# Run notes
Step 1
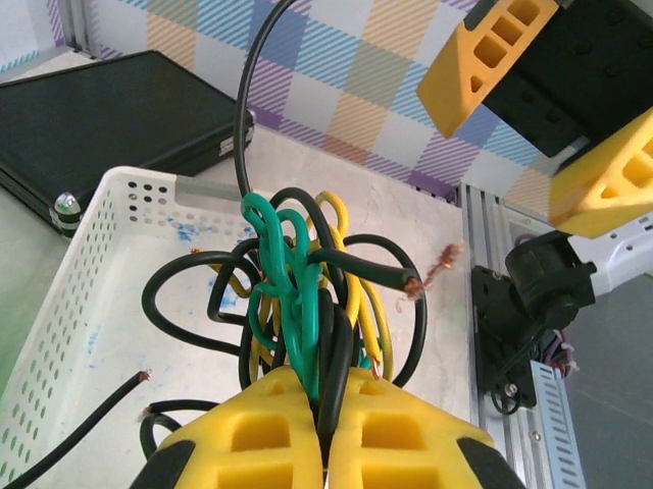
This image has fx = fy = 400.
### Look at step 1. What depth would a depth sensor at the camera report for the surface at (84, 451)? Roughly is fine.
The camera is 30 cm from the surface at (84, 451).

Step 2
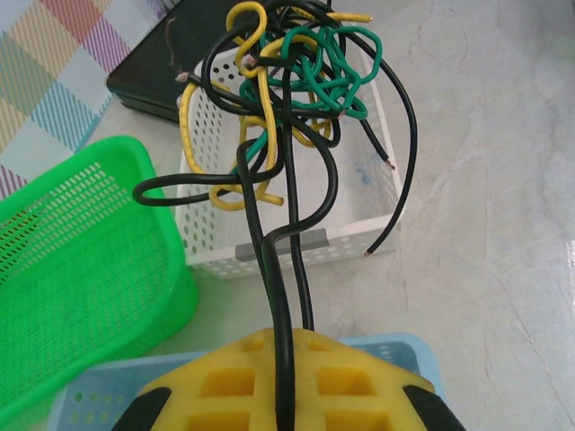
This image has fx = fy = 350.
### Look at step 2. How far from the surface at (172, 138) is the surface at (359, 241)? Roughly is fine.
Best guess: 36 cm.

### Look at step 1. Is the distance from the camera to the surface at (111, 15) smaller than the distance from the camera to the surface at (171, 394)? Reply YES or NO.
NO

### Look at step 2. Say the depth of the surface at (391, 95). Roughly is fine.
I'd say 44 cm.

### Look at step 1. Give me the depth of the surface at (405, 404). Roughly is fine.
Maybe 7 cm.

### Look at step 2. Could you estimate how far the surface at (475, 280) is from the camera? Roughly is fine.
Close to 31 cm.

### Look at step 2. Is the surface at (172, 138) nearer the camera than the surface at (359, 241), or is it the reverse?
The closer one is the surface at (359, 241).

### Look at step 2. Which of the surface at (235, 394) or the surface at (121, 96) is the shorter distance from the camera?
The surface at (235, 394) is nearer the lens.

